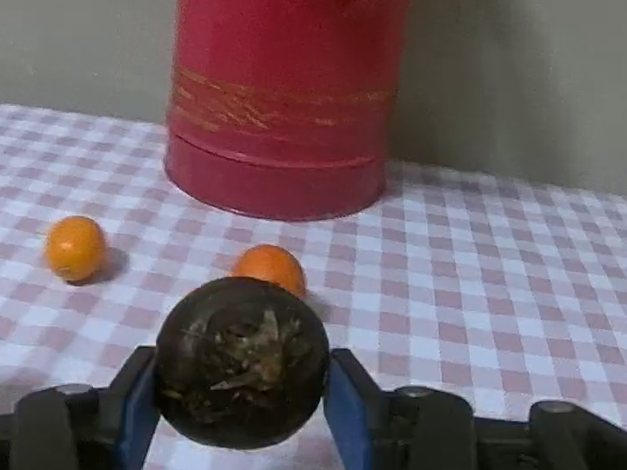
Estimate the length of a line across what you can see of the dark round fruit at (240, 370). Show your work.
Actual size: about 3.6 cm
Edge pixels: (230, 447), (252, 278)
Size in pixels = sqrt((252 - 230)^2 + (447 - 278)^2) = 170 px
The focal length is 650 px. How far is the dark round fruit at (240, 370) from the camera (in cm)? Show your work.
Distance from the camera = focal length * actual size / size in pixels = 650 * 3.6 / 170 = 13.8 cm
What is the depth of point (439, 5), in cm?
45.8
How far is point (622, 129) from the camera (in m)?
0.468
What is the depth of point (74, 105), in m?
0.560
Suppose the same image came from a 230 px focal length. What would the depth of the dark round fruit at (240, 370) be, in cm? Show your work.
Distance from the camera = focal length * actual size / size in pixels = 230 * 3.6 / 170 = 4.9 cm
